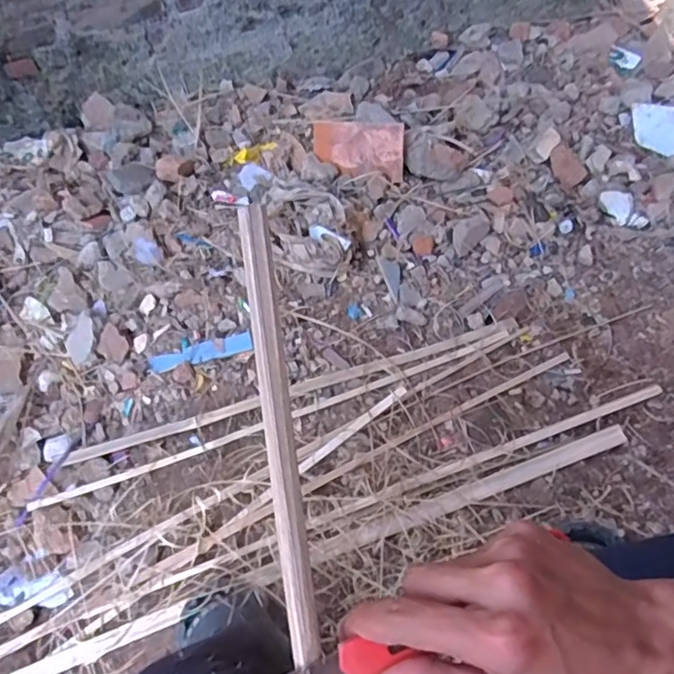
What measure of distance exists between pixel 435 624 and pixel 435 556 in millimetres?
642

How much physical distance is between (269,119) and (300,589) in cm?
129.0

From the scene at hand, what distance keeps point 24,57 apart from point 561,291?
1278 millimetres

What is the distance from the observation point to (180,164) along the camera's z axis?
4.271 ft

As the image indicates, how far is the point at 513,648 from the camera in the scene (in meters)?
0.26

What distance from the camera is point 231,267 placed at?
1.18 metres

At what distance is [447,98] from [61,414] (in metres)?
1.12

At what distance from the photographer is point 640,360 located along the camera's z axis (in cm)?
105.6

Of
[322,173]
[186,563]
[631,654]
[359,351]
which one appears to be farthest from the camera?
[322,173]

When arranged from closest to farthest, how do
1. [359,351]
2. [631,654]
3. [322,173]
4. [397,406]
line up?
[631,654], [397,406], [359,351], [322,173]

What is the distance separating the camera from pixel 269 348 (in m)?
0.29

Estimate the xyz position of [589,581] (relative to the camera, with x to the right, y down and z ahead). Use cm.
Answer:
(12.6, 12.2, 29.5)

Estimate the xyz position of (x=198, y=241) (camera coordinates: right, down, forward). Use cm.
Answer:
(-28.2, -19.4, 120.2)

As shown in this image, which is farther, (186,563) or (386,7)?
(386,7)

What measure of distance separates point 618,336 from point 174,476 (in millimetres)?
827

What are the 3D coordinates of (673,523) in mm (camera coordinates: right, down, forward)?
(507, 281, 889)

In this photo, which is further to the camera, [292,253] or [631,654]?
[292,253]

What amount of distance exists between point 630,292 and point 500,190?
0.33m

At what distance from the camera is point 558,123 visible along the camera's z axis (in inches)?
53.73

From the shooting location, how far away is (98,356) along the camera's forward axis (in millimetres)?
1097

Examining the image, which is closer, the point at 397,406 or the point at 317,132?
the point at 397,406

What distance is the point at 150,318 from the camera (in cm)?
114.3

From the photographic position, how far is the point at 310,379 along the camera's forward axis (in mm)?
1070
